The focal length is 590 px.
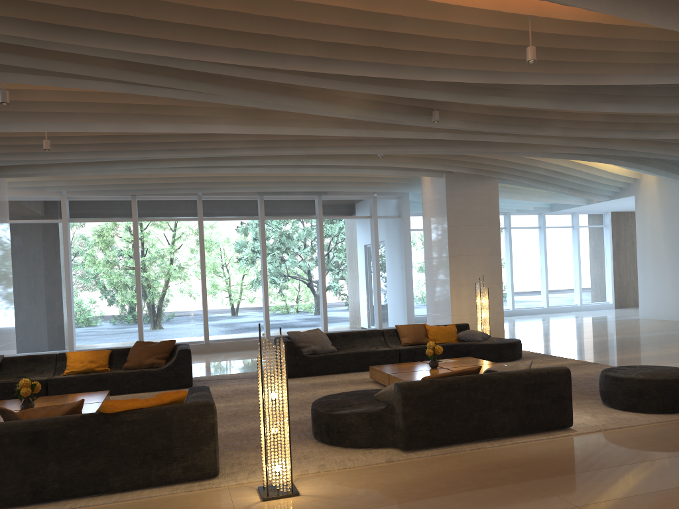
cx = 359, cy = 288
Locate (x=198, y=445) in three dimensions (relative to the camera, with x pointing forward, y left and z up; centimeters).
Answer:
(436, 119, -116)

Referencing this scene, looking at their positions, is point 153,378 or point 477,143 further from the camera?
point 477,143

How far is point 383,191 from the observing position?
1376 cm

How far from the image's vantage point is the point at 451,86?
683cm

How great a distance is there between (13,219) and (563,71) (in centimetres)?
1110

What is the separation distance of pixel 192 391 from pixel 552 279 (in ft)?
58.2

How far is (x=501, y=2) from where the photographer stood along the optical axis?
5.51m

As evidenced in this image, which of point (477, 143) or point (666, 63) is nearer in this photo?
point (666, 63)

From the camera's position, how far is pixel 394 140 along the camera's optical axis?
9358mm

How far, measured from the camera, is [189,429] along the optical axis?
4338 mm

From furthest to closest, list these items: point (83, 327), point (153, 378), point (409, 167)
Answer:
1. point (83, 327)
2. point (409, 167)
3. point (153, 378)

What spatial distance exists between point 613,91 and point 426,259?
639cm

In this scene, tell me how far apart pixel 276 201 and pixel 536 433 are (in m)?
9.87

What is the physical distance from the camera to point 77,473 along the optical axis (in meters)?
4.11

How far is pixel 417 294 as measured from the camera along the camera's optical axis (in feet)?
62.8

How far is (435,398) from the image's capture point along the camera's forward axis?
4909mm

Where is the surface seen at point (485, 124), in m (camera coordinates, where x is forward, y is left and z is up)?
(8.31, -1.77, 2.31)

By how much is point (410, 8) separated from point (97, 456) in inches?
179

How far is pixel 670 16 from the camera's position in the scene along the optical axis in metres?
5.08

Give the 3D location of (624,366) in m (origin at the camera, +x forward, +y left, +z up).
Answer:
(6.52, -2.93, -0.87)

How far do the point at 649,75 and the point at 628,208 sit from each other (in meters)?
14.9

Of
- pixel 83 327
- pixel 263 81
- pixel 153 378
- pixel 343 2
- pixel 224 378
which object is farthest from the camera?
pixel 83 327

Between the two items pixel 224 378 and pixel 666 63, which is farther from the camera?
pixel 224 378
